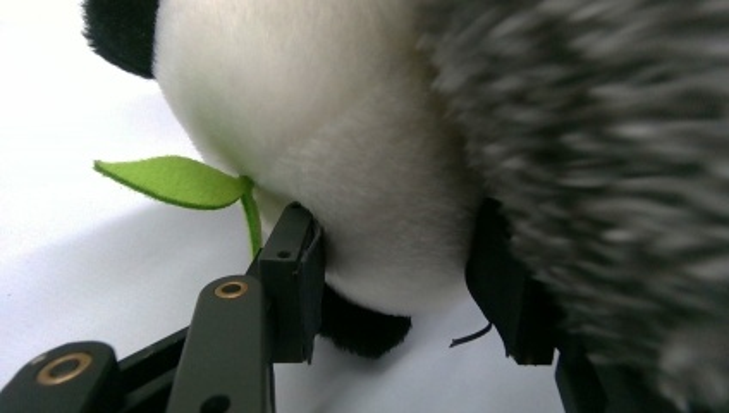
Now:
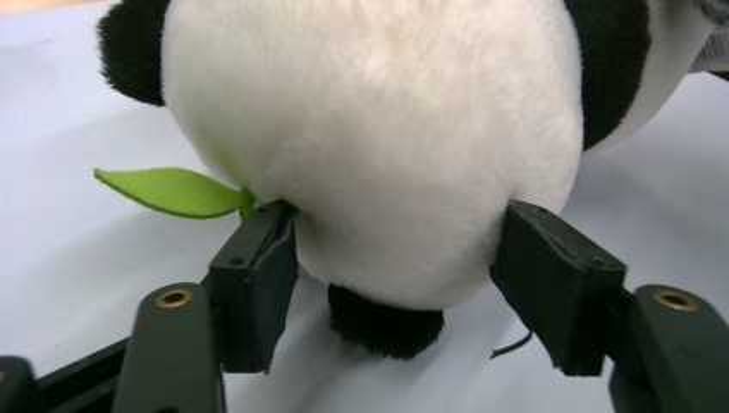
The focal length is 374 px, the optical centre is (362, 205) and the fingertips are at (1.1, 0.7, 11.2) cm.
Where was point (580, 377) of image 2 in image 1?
[532, 366]
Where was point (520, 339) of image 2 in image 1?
[479, 330]
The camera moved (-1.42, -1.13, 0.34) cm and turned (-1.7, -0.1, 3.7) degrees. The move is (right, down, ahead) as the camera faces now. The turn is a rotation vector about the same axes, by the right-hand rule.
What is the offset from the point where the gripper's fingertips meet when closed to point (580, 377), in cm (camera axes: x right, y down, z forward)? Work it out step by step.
Same point in image 1: (532, 366)
Lens distortion: small
Without the rotation = (532, 366) rotated by (1.7, 0.1, -3.7) degrees = (540, 342)
Shift in x = 540 − 580 = -40 px
Pixels from centre = 540 − 362 = 178 px
Depth = (focal length × move right − pixels from centre × move ahead) / shift = (374 × (-1.42) − 178 × 0.34) / (-40) = (-531.08 − 60.52) / (-40) = -591.6 / (-40) = 14.8 cm
Right of the camera = (x − centre x) × depth / focal length = (580 − 362) × 14.8 / 374 = 8.6 cm
Down from the camera = (y − centre y) × depth / focal length = (377 − 205) × 14.8 / 374 = 6.8 cm
Offset = (right, down, depth) − fingertips = (8.6, 6.8, 14.8) − (1.1, 0.7, 11.2) = (7.5, 6.1, 3.6) cm
Between the fingers? no
